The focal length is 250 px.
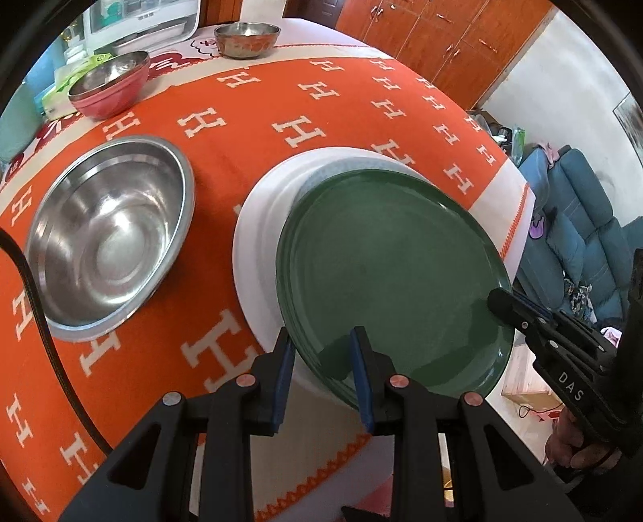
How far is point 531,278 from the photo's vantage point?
106.8cm

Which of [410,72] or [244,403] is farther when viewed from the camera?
[410,72]

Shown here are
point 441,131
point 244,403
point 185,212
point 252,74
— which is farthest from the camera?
point 441,131

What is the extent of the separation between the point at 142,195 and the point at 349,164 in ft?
0.597

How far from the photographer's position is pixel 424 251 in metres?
0.167

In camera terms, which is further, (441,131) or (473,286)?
(441,131)

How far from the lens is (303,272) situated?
0.135 meters

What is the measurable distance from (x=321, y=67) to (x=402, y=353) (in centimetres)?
44.0

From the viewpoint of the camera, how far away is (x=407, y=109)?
0.323 m

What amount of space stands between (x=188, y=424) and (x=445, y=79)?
2.019m

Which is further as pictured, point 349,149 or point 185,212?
point 349,149

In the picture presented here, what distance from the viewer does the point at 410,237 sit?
168mm

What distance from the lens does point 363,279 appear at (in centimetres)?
14.8

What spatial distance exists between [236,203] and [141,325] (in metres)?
0.118

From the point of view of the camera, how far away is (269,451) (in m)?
0.129

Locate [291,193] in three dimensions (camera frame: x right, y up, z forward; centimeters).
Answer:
(-2.1, 6.0, 18.0)

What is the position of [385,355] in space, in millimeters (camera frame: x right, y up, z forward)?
(27, -34, 95)

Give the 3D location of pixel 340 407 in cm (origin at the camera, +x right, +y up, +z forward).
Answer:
(1.4, -9.3, 15.2)

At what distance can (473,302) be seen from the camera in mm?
160

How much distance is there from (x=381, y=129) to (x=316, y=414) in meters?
0.319

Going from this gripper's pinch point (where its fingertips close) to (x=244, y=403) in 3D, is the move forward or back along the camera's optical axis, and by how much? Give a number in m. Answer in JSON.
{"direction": "back", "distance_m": 0.062}

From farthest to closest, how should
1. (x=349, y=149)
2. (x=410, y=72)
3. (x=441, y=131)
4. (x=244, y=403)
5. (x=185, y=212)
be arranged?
(x=410, y=72)
(x=441, y=131)
(x=349, y=149)
(x=185, y=212)
(x=244, y=403)

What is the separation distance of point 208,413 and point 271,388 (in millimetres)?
24

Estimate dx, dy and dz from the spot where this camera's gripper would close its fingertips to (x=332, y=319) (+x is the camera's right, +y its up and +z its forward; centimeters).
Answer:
(0.7, 0.9, 0.2)

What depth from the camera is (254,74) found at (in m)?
0.267

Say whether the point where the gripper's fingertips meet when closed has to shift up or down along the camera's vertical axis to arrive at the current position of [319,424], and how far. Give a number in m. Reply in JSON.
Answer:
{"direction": "down", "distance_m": 0.067}

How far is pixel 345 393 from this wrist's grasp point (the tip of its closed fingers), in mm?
34
